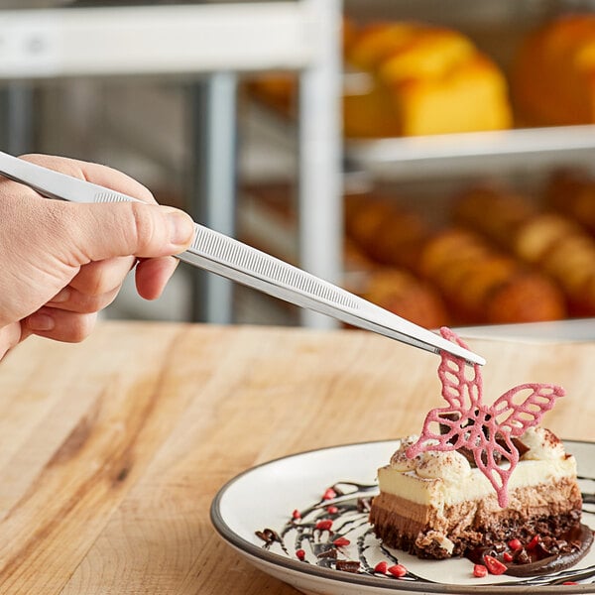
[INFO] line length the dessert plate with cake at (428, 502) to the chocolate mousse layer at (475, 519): 0.025 m
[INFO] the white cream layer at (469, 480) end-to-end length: 0.085 m
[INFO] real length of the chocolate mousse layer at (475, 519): 0.089 m
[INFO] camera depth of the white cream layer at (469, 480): 0.791 m
